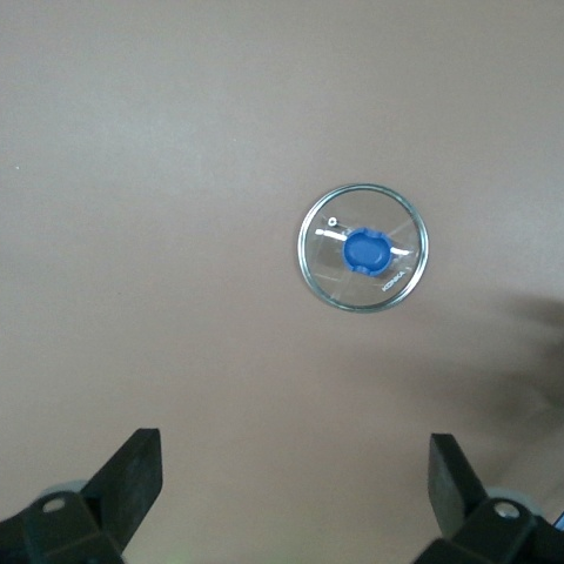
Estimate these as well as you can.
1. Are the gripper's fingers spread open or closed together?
They are spread wide open.
2. Do we move right or left to line up with the lid near (x=362, y=247)?
Right.
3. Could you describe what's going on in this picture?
A round, clear lid with a metal rim and a blue knob rests on a plain, greyish-beige surface. Two black gripper fingers reach in from the bottom corners, and a blurry shadow falls across the right side.
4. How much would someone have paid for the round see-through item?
The photo doesn't show its price, so I can't tell.
